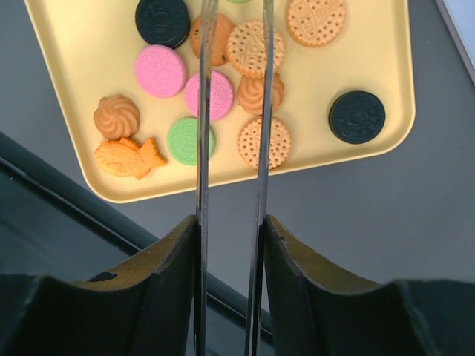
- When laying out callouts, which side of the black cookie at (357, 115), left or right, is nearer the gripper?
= left
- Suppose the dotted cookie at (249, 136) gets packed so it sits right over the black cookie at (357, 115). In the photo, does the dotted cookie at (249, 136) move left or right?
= right
